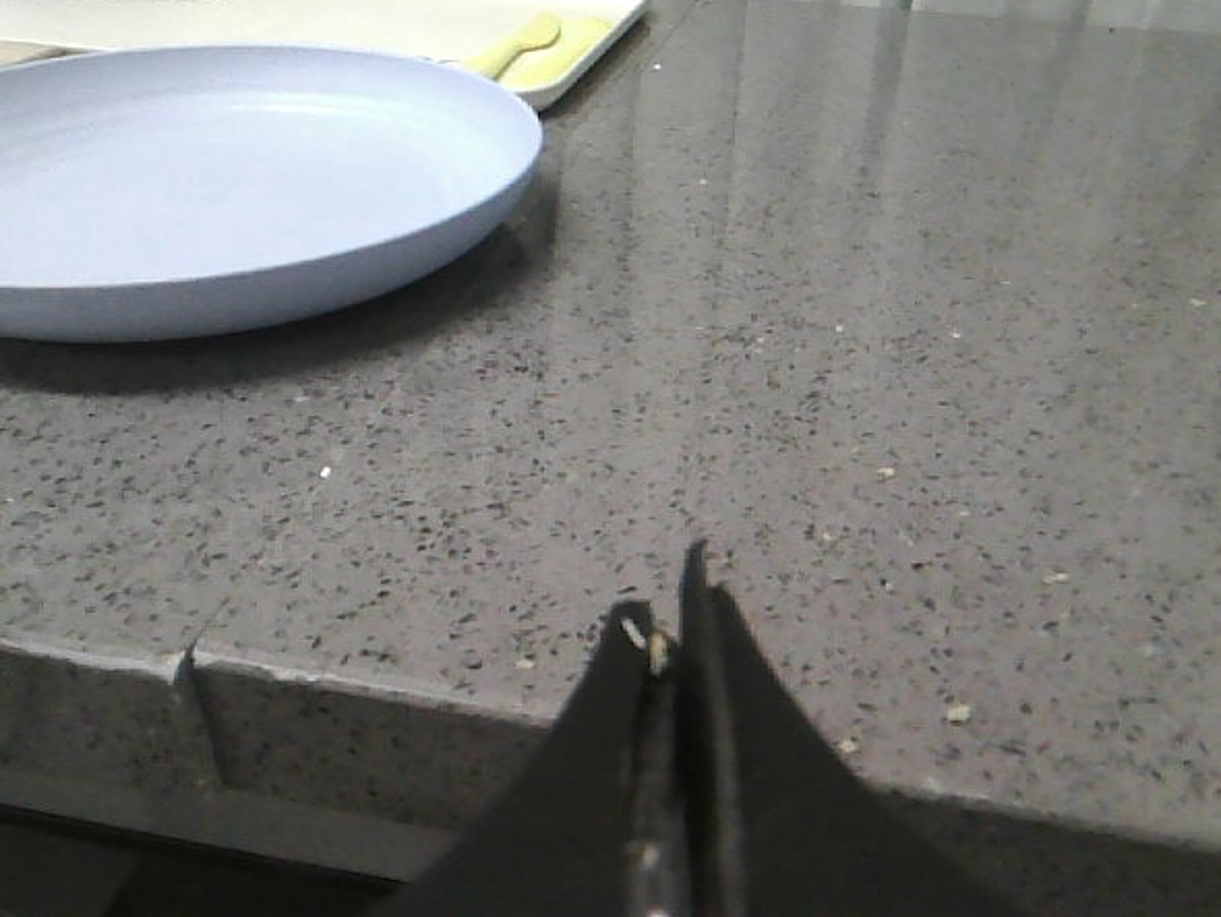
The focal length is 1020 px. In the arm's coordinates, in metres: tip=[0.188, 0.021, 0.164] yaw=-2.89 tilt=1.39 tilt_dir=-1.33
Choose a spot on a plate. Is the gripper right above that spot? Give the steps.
Plate: at (195, 191)
Where the gripper would land: below the picture
Error right in the picture ~ -0.168 m
Error up in the picture ~ 0.267 m
Picture right, in the arm's axes = (cos(yaw), sin(yaw)) = (cos(-2.89), sin(-2.89)) = (-0.969, -0.249)
Picture up, in the arm's axes = (-sin(yaw), cos(yaw)) = (0.249, -0.969)
Move = error right * picture right + error up * picture up = -0.168 * (-0.969, -0.249) + 0.267 * (0.249, -0.969) = (0.229, -0.217) m
Target = tip + move = (0.188, 0.021) + (0.229, -0.217) = (0.417, -0.196) m
Length of the move = sqrt(0.229**2 + (-0.217)**2) = 0.315 m
Lined up (within 0.02 m)? 0.315 >= 0.02, so no
